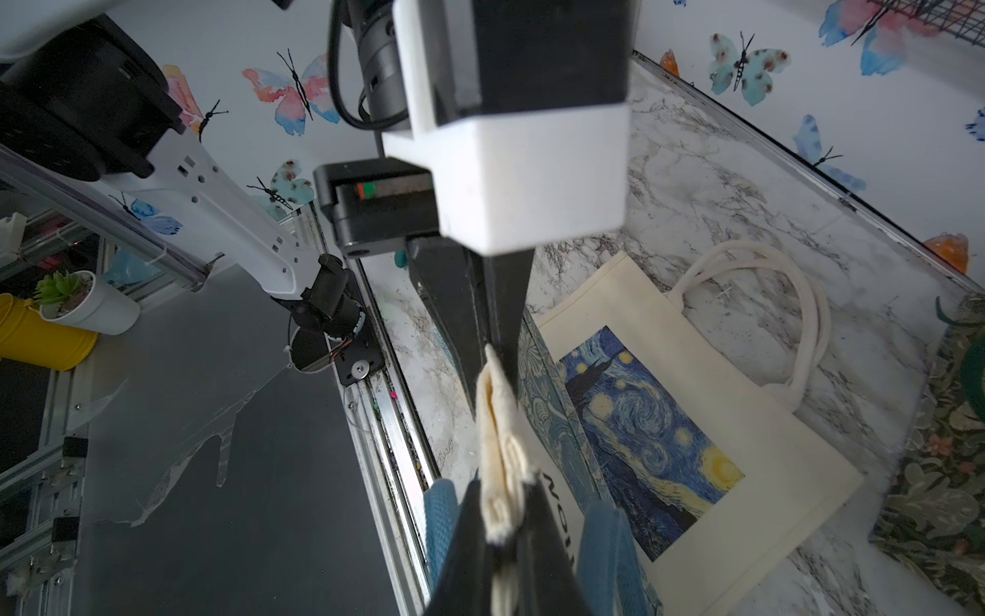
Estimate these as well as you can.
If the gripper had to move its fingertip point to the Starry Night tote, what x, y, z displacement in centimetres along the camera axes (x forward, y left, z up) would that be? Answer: (33.5, -24.7, -8.9)
